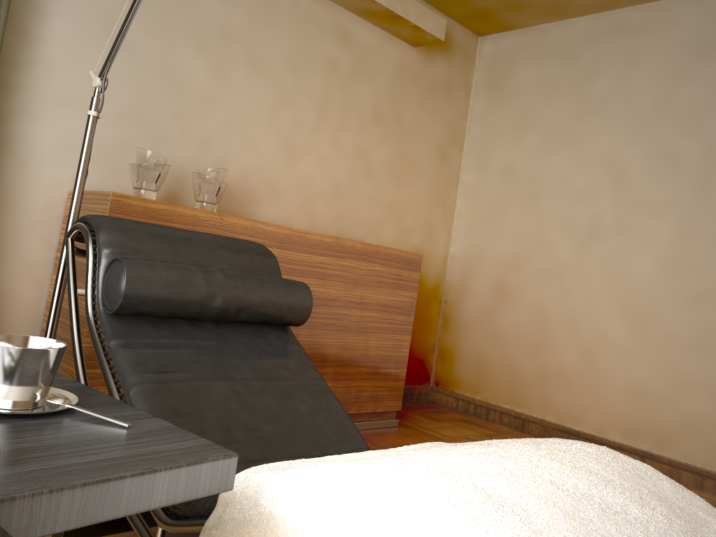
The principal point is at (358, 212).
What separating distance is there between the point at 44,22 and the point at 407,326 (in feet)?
6.98

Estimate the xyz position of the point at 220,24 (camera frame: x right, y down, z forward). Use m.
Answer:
(-0.64, -0.88, 2.87)

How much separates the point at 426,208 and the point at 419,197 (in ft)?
0.34

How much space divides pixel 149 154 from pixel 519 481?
189 centimetres

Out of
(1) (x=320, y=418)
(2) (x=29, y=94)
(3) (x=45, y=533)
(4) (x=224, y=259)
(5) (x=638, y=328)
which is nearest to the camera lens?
(3) (x=45, y=533)

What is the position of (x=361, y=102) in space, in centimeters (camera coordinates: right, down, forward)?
(2, -63, 352)

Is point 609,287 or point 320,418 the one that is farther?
point 609,287

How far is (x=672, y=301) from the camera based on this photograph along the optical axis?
10.1 ft

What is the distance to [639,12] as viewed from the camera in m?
3.47

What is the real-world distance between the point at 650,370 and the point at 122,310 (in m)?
2.69

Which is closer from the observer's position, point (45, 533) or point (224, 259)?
point (45, 533)

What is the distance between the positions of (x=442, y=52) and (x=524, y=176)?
3.17 feet

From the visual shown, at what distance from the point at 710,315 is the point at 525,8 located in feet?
6.59

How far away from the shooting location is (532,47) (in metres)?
3.94

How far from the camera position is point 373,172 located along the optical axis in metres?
3.60

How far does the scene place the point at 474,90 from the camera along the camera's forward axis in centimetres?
421

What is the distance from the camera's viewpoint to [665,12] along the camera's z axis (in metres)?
3.37

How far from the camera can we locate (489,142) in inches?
159

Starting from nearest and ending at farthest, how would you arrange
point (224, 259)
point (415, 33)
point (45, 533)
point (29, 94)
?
point (45, 533) < point (224, 259) < point (29, 94) < point (415, 33)

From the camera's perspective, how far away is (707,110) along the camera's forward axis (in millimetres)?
3126

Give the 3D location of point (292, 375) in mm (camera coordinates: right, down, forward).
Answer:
(-170, 421, 1603)

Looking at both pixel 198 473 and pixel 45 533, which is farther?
pixel 198 473

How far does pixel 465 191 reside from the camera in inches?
162
